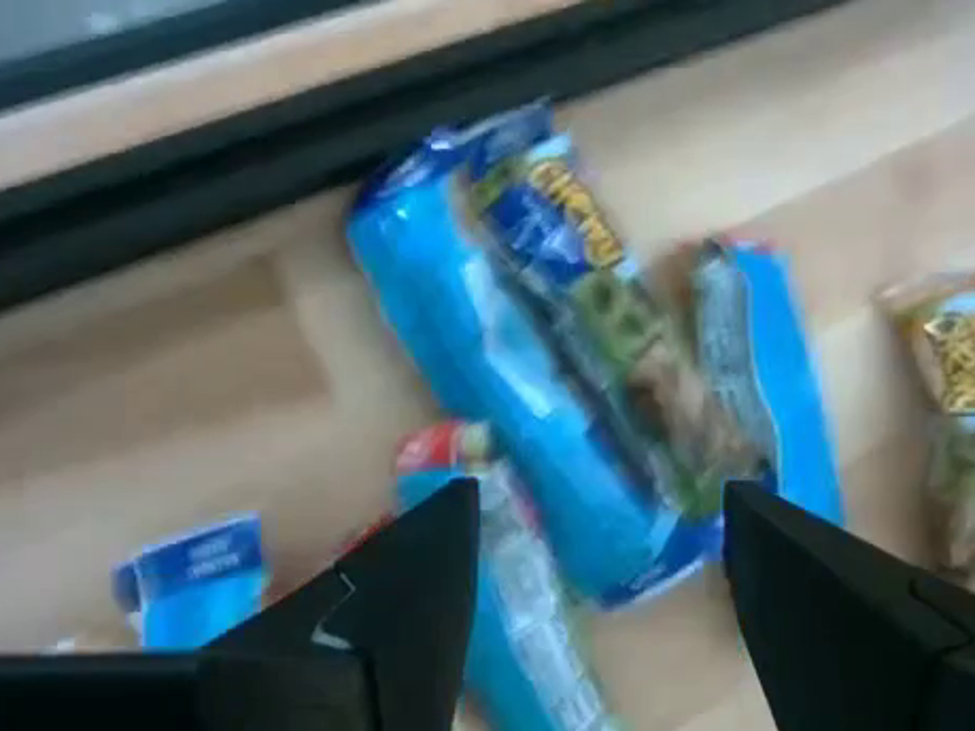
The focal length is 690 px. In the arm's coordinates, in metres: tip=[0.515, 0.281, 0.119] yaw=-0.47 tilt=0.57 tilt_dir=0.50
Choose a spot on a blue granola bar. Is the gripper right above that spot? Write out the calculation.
Blue granola bar: pixel (534, 383)
Where the gripper would land: (499, 495)
Error right in the image ~ 0.010 m
Error up in the image ~ 0.027 m
Image right, in the arm's axes = (cos(yaw), sin(yaw)) = (cos(-0.47), sin(-0.47)) = (0.892, -0.453)
Image up, in the arm's axes = (-sin(yaw), cos(yaw)) = (0.453, 0.892)
Move = error right * image right + error up * image up = 0.010 * (0.892, -0.453) + 0.027 * (0.453, 0.892) = (0.021, 0.020) m
Goal = tip + move = (0.515, 0.281) + (0.021, 0.020) = (0.536, 0.301) m
Distance to move = sqrt(0.021**2 + 0.020**2) = 0.029 m
Lined up (within 0.02 m)? 0.029 >= 0.02, so no
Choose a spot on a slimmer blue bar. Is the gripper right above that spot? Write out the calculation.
Slimmer blue bar: pixel (778, 396)
Where the gripper would land: (499, 495)
Error right in the image ~ 0.083 m
Error up in the image ~ 0.026 m
Image right, in the arm's axes = (cos(yaw), sin(yaw)) = (cos(-0.47), sin(-0.47)) = (0.892, -0.453)
Image up, in the arm's axes = (-sin(yaw), cos(yaw)) = (0.453, 0.892)
Move = error right * image right + error up * image up = 0.083 * (0.892, -0.453) + 0.026 * (0.453, 0.892) = (0.086, -0.014) m
Goal = tip + move = (0.515, 0.281) + (0.086, -0.014) = (0.601, 0.267) m
Distance to move = sqrt(0.086**2 + (-0.014)**2) = 0.087 m
Lined up (within 0.02 m)? 0.087 >= 0.02, so no
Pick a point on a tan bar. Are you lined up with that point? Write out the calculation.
Tan bar: pixel (969, 404)
Where the gripper would land: (499, 495)
Error right in the image ~ 0.153 m
Error up in the image ~ 0.026 m
Image right, in the arm's axes = (cos(yaw), sin(yaw)) = (cos(-0.47), sin(-0.47)) = (0.892, -0.453)
Image up, in the arm's axes = (-sin(yaw), cos(yaw)) = (0.453, 0.892)
Move = error right * image right + error up * image up = 0.153 * (0.892, -0.453) + 0.026 * (0.453, 0.892) = (0.148, -0.046) m
Goal = tip + move = (0.515, 0.281) + (0.148, -0.046) = (0.663, 0.235) m
Distance to move = sqrt(0.148**2 + (-0.046)**2) = 0.155 m
Lined up (within 0.02 m)? 0.155 >= 0.02, so no
